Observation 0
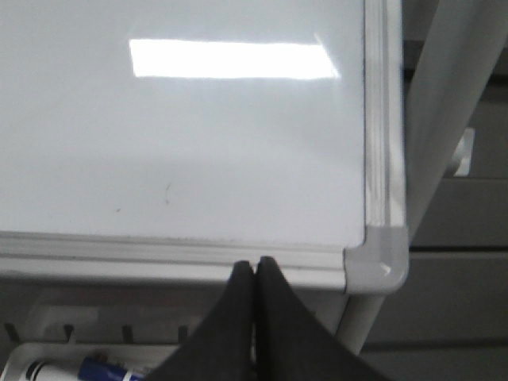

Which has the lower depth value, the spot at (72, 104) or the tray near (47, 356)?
the spot at (72, 104)
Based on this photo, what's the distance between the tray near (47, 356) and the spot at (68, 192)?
17.8 cm
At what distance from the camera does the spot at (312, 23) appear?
22.5 cm
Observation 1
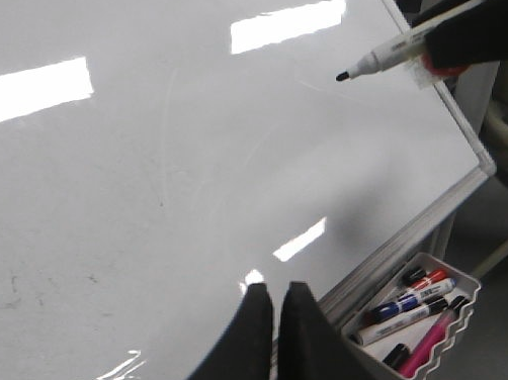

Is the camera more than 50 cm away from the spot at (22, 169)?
no
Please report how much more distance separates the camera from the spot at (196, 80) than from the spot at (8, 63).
7.2 cm
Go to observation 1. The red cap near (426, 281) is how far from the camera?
62.3 cm
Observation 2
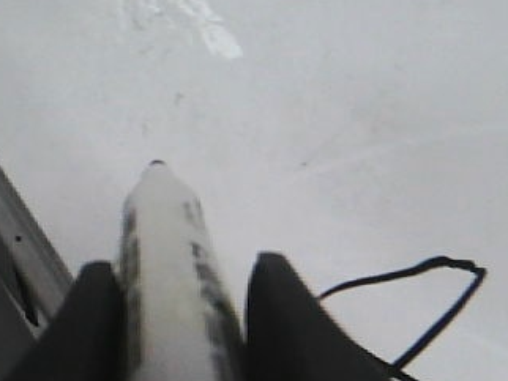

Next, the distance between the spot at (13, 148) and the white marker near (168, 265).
26.4 cm
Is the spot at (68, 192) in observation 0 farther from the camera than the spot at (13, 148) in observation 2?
no
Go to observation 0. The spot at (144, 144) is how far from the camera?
20.3 cm
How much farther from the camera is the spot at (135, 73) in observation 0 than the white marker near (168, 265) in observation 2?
10.0 cm
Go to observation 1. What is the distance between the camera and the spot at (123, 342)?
26.3 cm
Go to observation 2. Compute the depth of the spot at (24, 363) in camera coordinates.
8.3 cm
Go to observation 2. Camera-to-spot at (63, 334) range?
9.0 cm
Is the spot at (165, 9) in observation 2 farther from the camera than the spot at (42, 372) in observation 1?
yes
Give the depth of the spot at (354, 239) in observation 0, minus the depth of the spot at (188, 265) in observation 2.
9.4 cm
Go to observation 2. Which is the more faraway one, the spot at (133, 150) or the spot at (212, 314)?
the spot at (133, 150)
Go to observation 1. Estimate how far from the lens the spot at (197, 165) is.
32.6 cm
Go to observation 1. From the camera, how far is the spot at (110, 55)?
31.7 cm
